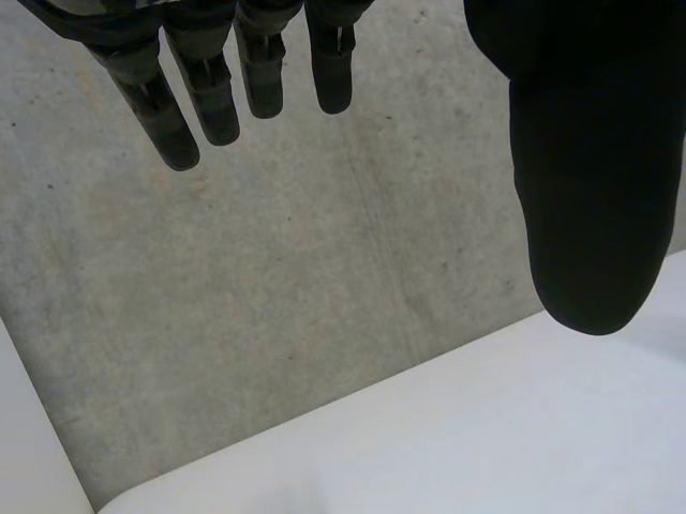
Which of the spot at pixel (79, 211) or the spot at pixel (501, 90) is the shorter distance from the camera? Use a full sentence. Looking at the spot at pixel (79, 211) and the spot at pixel (501, 90), the camera sits closer to the spot at pixel (79, 211).
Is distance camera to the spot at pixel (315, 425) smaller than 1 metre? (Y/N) Y
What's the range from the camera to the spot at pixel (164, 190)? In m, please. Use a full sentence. The depth of the spot at pixel (164, 190) is 0.635 metres.
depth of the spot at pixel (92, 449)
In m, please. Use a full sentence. Relative to the camera, the spot at pixel (92, 449) sits at a depth of 0.641 metres.
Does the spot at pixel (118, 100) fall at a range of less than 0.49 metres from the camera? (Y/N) N
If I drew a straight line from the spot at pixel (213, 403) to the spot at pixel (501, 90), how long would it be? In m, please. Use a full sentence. The vector from the spot at pixel (213, 403) to the spot at pixel (501, 90) has a length of 0.730 metres.
